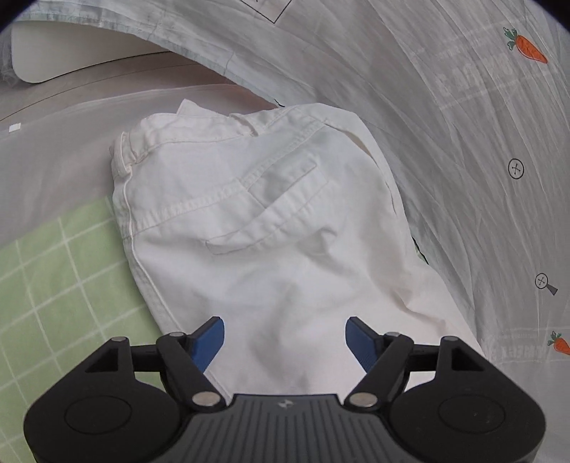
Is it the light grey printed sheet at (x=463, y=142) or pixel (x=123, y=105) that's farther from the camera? light grey printed sheet at (x=463, y=142)
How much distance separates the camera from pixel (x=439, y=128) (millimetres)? 276
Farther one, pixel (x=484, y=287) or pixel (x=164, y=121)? pixel (x=484, y=287)
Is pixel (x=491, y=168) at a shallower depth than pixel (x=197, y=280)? no
